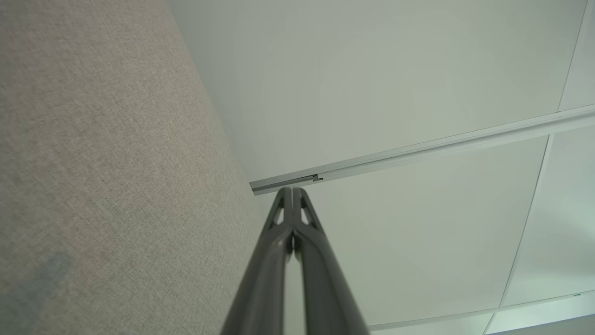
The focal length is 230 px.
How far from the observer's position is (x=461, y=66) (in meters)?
0.459

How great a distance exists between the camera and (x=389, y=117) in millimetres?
522

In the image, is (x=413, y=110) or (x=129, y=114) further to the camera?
(x=413, y=110)

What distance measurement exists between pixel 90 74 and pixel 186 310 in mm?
198

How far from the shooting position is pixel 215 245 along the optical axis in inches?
9.99

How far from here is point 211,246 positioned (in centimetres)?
24.6

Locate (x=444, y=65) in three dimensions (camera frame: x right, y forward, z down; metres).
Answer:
(0.308, 0.461, -0.201)

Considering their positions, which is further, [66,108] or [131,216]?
[131,216]

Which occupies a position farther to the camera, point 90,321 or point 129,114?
point 129,114

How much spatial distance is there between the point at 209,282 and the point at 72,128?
179mm

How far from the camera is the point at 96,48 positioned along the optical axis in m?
0.160

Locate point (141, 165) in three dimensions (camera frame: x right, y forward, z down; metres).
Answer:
(-0.122, 0.179, 0.003)

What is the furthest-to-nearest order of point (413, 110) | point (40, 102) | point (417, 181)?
point (417, 181) > point (413, 110) > point (40, 102)

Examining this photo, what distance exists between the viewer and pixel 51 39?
0.426 ft

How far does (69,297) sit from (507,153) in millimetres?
774

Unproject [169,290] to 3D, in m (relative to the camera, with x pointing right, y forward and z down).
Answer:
(-0.102, 0.181, 0.103)

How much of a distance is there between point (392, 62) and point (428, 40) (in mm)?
79

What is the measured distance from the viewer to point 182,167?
22.7 centimetres

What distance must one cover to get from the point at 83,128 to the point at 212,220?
153 millimetres

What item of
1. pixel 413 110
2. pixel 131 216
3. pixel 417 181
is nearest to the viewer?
pixel 131 216

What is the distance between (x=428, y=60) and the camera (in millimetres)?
462

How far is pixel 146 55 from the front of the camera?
0.211m

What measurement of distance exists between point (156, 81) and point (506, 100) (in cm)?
64.5
